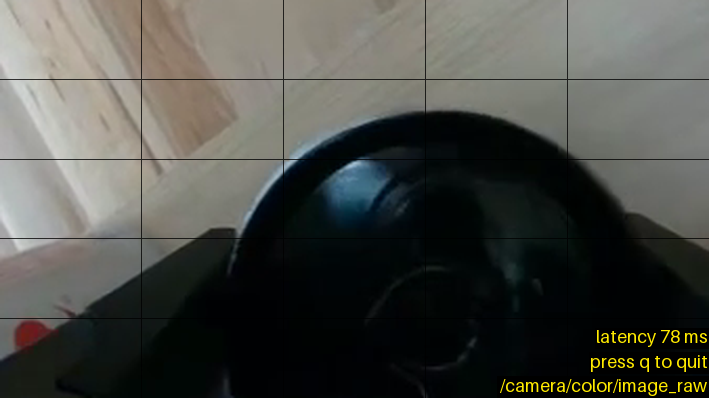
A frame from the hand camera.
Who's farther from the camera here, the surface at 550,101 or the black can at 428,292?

The surface at 550,101

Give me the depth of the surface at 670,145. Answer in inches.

8.8 in

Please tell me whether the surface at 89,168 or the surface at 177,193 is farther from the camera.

The surface at 89,168

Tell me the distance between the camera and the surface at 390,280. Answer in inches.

3.5 in

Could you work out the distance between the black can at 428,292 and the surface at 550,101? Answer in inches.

6.2 in

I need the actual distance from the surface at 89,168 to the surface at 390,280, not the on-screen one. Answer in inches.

10.4 in

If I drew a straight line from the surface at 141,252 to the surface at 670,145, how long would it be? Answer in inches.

7.2 in

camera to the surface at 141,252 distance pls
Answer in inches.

9.6 in

